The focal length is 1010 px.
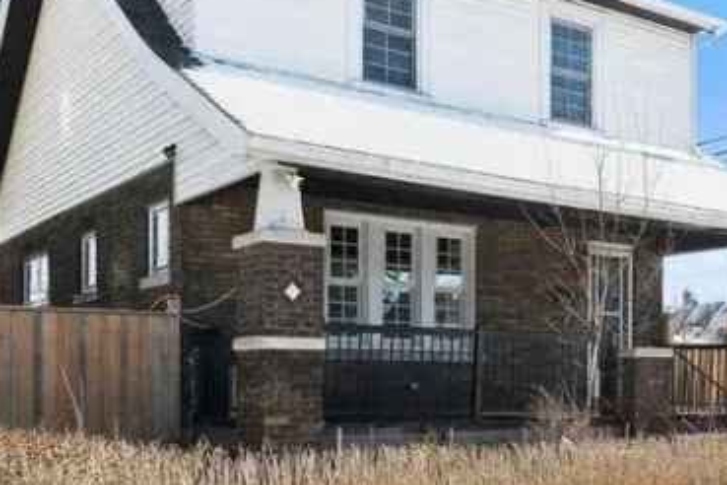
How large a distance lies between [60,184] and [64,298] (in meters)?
1.85

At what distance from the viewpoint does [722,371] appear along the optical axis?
48.5 ft

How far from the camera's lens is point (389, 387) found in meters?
12.3

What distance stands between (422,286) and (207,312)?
10.8ft

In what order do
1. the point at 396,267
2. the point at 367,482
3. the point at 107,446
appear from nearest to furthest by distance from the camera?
the point at 367,482 < the point at 107,446 < the point at 396,267

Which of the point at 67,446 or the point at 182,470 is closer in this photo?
the point at 182,470

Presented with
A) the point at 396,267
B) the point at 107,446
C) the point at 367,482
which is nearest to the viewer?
the point at 367,482

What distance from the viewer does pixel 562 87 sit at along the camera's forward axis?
15458 mm

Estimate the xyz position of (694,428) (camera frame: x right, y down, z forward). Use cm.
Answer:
(423, 238, 1267)

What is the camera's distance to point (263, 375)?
31.4ft

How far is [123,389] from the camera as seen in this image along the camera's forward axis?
10.8 m

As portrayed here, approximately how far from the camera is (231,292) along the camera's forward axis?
38.4 ft

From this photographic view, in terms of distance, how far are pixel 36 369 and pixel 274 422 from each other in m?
2.63

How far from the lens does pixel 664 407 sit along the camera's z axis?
12.3 metres

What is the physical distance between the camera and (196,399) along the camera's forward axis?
11.5m

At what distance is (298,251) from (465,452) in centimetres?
431

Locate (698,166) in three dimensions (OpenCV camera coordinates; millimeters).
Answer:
(5406, -1220, 15836)

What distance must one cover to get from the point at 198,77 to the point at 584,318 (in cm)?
620

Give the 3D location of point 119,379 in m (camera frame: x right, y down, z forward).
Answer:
(-2.52, 1.41, 10.81)

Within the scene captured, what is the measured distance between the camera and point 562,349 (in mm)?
13359

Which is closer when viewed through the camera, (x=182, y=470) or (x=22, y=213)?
(x=182, y=470)

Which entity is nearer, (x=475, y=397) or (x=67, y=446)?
(x=67, y=446)

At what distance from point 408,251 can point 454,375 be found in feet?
6.66
